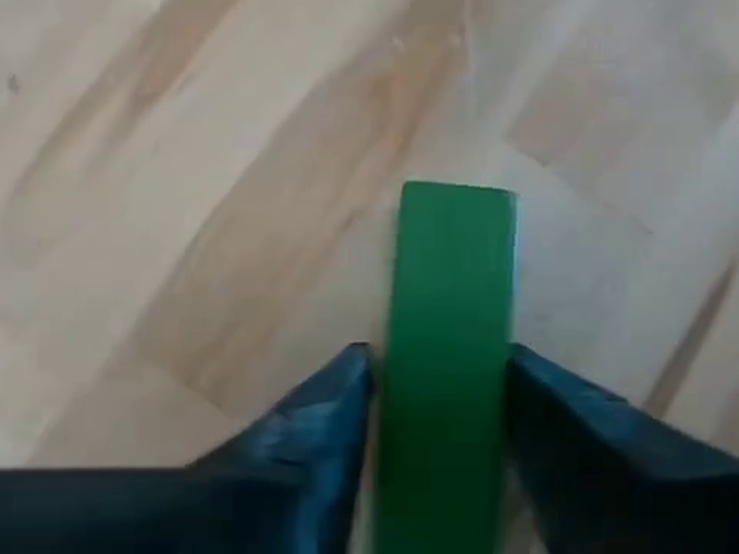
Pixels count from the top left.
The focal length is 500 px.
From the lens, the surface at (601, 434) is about 6.5 centimetres away.
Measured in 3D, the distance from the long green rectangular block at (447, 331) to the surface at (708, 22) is 9.1 centimetres.
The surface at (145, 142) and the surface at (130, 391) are 5.1 centimetres apart.
